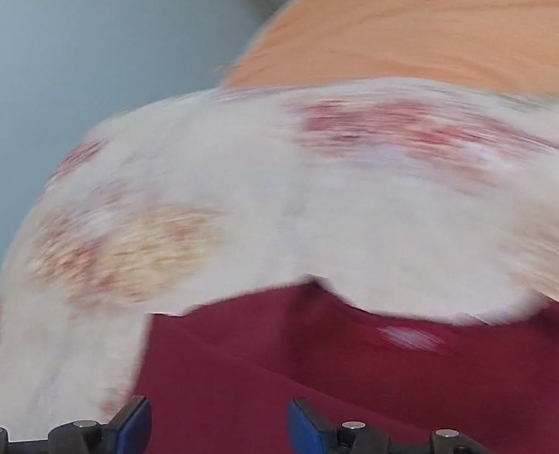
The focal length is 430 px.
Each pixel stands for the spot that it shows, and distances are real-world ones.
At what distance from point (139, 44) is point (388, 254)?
1750 millimetres

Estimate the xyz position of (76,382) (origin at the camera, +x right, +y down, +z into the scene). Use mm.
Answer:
(-190, 143, 351)

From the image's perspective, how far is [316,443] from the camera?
9.3 centimetres

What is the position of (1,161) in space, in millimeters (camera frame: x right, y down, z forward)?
(-910, -258, 1212)

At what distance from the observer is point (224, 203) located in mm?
392

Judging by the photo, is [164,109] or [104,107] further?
[104,107]

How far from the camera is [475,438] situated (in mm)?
190

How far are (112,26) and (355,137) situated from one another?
1.630 m

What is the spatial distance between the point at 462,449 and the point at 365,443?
2.3 cm

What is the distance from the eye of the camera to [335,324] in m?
0.270

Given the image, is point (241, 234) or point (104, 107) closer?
point (241, 234)

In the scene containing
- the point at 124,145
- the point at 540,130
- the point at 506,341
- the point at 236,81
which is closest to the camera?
the point at 506,341

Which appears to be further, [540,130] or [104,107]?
[104,107]

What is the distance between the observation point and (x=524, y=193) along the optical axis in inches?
10.22

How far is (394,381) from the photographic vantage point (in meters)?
0.232

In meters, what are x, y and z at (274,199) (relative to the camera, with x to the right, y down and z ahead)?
(-0.004, -0.023, 0.366)

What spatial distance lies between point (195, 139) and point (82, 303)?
0.695 feet

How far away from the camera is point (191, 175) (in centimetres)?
42.8

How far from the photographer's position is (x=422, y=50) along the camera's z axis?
25.86 inches

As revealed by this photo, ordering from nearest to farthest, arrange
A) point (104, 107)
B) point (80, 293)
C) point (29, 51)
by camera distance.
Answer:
point (80, 293) → point (29, 51) → point (104, 107)

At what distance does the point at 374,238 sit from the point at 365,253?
1.3 centimetres

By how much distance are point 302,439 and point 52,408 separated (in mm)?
351

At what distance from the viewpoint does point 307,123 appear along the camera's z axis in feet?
1.268
